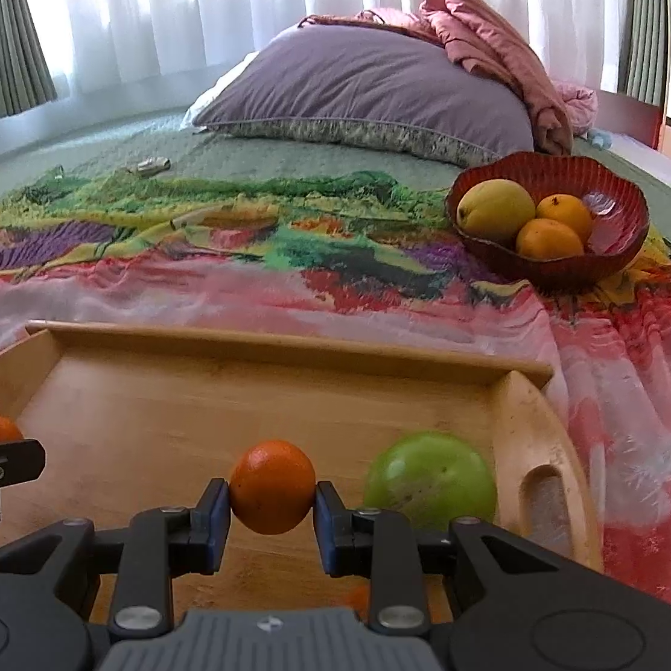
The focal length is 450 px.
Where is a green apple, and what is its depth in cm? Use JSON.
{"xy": [429, 476], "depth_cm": 16.1}
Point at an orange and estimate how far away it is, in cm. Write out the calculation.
Position in the image: (271, 481)
Edge pixels: (272, 440), (272, 534)
Span in pixels = 534 - 440 = 94 px
Actual span: about 3.1 cm
Distance = focal length * actual span / span in pixels = 450 * 3.1 / 94 = 14.8 cm
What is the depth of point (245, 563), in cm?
19.3
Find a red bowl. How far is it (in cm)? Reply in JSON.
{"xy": [620, 212], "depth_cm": 32.7}
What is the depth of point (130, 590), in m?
0.064
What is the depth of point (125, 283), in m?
0.382
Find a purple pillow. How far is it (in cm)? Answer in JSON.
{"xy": [322, 84], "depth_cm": 70.5}
